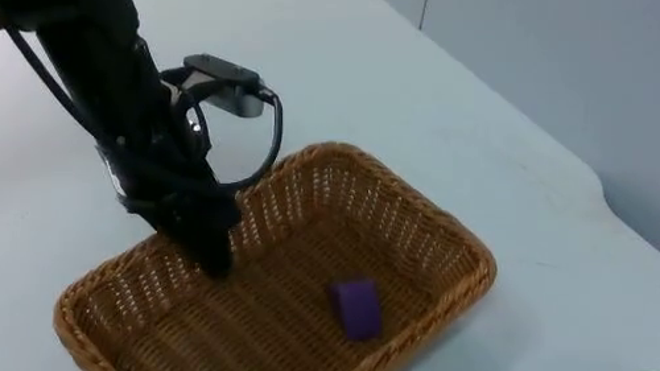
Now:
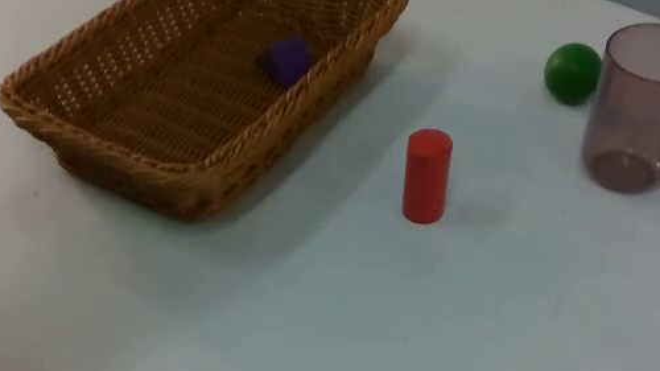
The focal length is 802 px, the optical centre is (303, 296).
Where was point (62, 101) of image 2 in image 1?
[121, 306]
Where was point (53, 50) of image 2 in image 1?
[124, 259]
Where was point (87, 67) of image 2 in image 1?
[154, 273]
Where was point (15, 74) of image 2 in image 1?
[77, 286]
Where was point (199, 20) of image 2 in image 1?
[282, 222]
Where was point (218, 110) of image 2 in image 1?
[274, 342]
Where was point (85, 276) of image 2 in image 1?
out of view
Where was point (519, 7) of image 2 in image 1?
[614, 277]
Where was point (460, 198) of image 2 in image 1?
out of view
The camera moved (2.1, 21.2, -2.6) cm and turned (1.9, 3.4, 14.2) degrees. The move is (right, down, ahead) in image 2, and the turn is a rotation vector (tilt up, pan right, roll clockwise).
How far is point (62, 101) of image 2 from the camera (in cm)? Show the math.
In image 1: (121, 306)
Lens distortion: small
Without the rotation = (121, 306) rotated by (-1.9, -3.4, -14.2) degrees = (82, 384)
Shift in y = 384 - 101 = 283 px
Pixels from centre = 384 - 296 = 88 px
Depth = (focal length · move down - pixels from centre · move ahead) / shift = (802 · 21.2 - 88 · (-2.6)) / 283 = (17002.4 - (-228.8)) / 283 = 17231.2 / 283 = 60.9 cm
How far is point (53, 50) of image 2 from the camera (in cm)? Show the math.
In image 1: (124, 259)
Lens distortion: small
Without the rotation = (124, 259) rotated by (-1.9, -3.4, -14.2) degrees = (73, 337)
Shift in y = 337 - 50 = 287 px
Pixels from centre = 337 - 296 = 41 px
Depth = (focal length · move down - pixels from centre · move ahead) / shift = (802 · 21.2 - 41 · (-2.6)) / 287 = (17002.4 - (-106.6)) / 287 = 17109 / 287 = 59.6 cm
